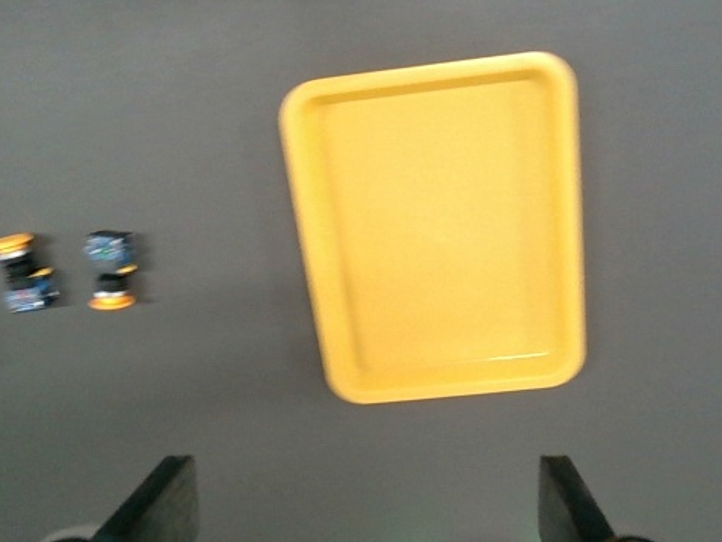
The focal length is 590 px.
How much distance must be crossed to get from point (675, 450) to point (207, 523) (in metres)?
0.566

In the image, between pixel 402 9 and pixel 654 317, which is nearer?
pixel 402 9

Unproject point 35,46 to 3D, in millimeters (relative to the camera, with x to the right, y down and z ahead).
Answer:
(-313, -217, 579)

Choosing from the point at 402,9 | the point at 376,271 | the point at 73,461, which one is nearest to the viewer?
the point at 402,9

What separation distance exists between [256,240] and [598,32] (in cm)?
38.7

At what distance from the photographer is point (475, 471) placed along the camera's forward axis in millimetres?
674

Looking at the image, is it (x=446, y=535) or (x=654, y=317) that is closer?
(x=654, y=317)

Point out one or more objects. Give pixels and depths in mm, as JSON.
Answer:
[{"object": "yellow tray", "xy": [435, 224], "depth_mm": 588}]

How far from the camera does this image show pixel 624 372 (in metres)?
0.616

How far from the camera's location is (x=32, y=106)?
0.598 meters

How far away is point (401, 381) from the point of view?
636 mm

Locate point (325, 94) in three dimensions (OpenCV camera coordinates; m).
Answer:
(-0.032, -0.161, 0.536)

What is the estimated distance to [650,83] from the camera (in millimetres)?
526

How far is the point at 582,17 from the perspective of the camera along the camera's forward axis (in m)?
0.516

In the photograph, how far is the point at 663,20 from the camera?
50.9 centimetres

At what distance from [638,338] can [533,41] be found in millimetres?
323

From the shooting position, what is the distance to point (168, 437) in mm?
702

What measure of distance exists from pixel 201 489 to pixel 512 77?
23.14 inches
